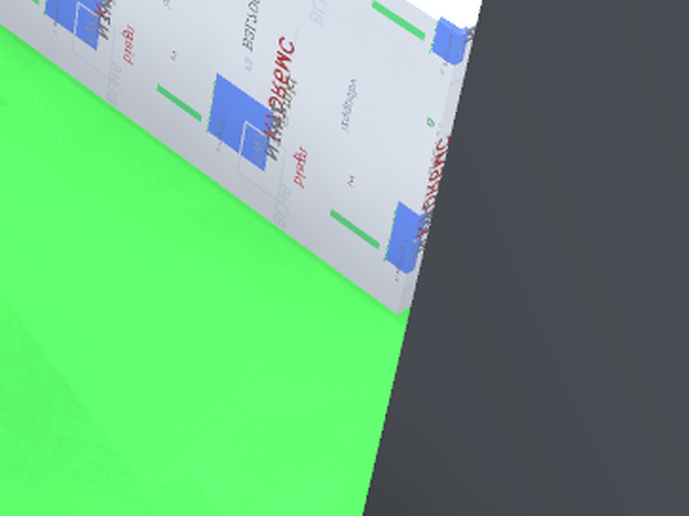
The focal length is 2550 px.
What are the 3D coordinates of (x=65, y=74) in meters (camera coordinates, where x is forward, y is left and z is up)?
(0.571, 0.062, 0.041)

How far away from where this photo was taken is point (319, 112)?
51.7cm

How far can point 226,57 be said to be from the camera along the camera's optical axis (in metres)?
0.53

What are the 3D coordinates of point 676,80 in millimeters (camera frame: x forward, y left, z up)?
(371, -48, 26)

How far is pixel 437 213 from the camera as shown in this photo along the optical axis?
426 millimetres

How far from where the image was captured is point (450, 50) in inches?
19.05

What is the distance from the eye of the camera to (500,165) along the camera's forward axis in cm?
40.9

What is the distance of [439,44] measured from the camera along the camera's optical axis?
1.592ft

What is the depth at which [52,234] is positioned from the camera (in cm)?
52.8

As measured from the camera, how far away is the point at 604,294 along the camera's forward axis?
0.40 metres

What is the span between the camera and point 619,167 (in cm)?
38.7

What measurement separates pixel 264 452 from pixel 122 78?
0.11 meters

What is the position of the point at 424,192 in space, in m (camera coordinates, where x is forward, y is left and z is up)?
(0.504, -0.016, 0.013)
